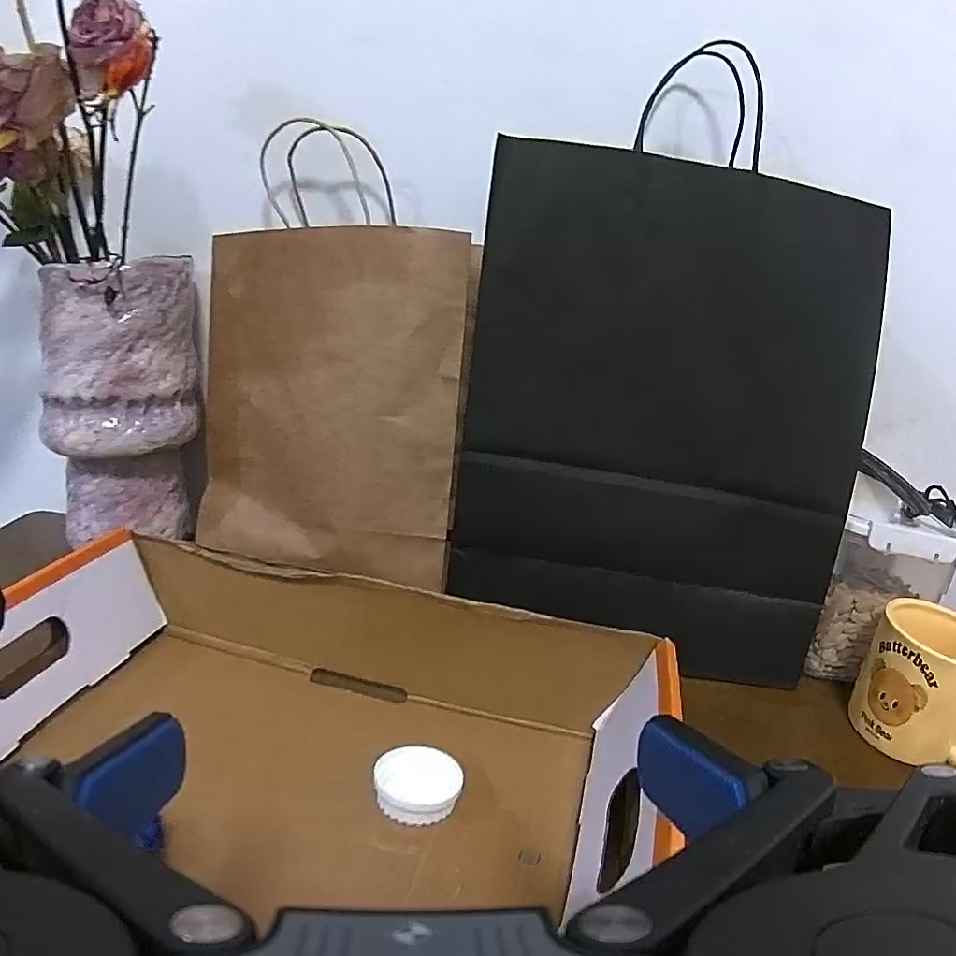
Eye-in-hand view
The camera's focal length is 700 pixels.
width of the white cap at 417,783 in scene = 41 mm
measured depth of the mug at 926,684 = 326 mm
